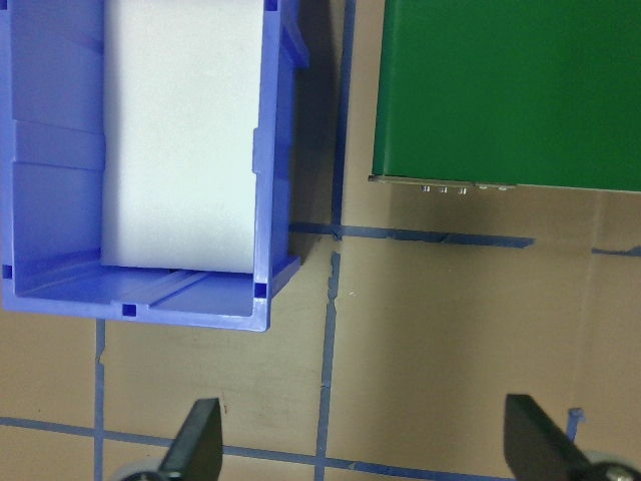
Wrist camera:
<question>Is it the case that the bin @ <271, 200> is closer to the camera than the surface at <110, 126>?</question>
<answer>Yes</answer>
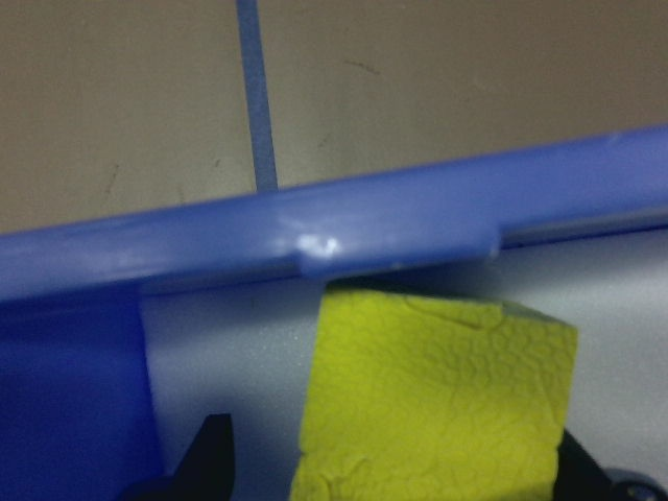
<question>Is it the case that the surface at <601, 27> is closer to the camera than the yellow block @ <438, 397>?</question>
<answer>No</answer>
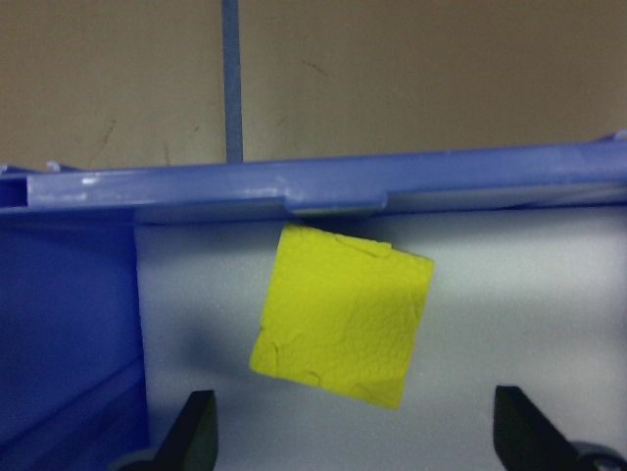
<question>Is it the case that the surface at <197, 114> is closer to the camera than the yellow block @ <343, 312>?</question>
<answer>No</answer>
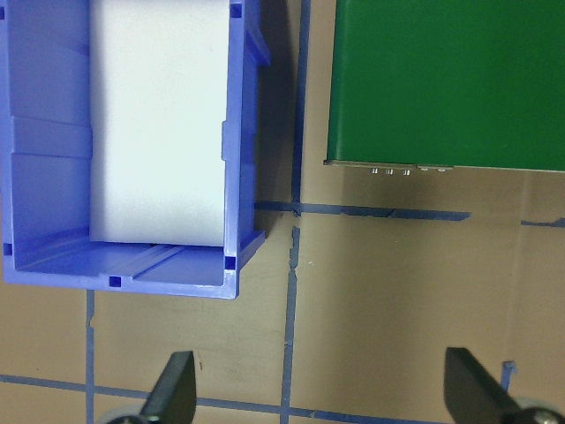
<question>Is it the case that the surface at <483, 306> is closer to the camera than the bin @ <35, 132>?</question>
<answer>No</answer>
